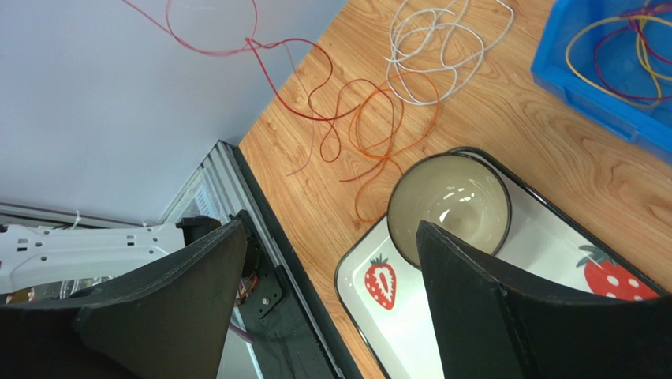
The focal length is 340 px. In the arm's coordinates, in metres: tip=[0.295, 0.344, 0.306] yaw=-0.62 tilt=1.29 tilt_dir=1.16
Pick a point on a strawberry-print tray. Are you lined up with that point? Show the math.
Strawberry-print tray: at (551, 248)
Spot straight below the gripper: (489, 275)
Error right in the image ≈ 0.064 m
Error up in the image ≈ 0.022 m
Image right, in the arm's axes = (cos(yaw), sin(yaw)) = (cos(-0.62), sin(-0.62)) = (0.814, -0.581)
Image up, in the arm's axes = (-sin(yaw), cos(yaw)) = (0.581, 0.814)
Move = error right × image right + error up × image up = 0.064 × (0.814, -0.581) + 0.022 × (0.581, 0.814) = (0.065, -0.019) m
Goal = tip + move = (0.295, 0.344) + (0.065, -0.019) = (0.360, 0.325) m
Length of the move = √(0.065² + (-0.019)²) = 0.068 m
Lined up (within 0.02 m)? 0.068 ≥ 0.02, so no
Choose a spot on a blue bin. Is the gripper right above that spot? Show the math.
Blue bin: at (643, 125)
Spot straight below the gripper: (489, 275)
Error right in the image ≈ 0.150 m
Error up in the image ≈ 0.108 m
Image right, in the arm's axes = (cos(yaw), sin(yaw)) = (cos(-0.62), sin(-0.62)) = (0.814, -0.581)
Image up, in the arm's axes = (-sin(yaw), cos(yaw)) = (0.581, 0.814)
Move = error right × image right + error up × image up = 0.150 × (0.814, -0.581) + 0.108 × (0.581, 0.814) = (0.185, 0.001) m
Goal = tip + move = (0.295, 0.344) + (0.185, 0.001) = (0.480, 0.345) m
Length of the move = √(0.185² + 0.001²) = 0.185 m
Lined up (within 0.02 m)? 0.185 ≥ 0.02, so no
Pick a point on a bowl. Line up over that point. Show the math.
Bowl: at (449, 193)
Spot straight below the gripper: (489, 275)
Error right in the image ≈ -0.025 m
Error up in the image ≈ 0.093 m
Image right, in the arm's axes = (cos(yaw), sin(yaw)) = (cos(-0.62), sin(-0.62)) = (0.814, -0.581)
Image up, in the arm's axes = (-sin(yaw), cos(yaw)) = (0.581, 0.814)
Move = error right × image right + error up × image up = -0.025 × (0.814, -0.581) + 0.093 × (0.581, 0.814) = (0.034, 0.090) m
Goal = tip + move = (0.295, 0.344) + (0.034, 0.090) = (0.329, 0.434) m
Length of the move = √(0.034² + 0.090²) = 0.096 m
Already lined up (within 0.02 m)? 0.096 ≥ 0.02, so no
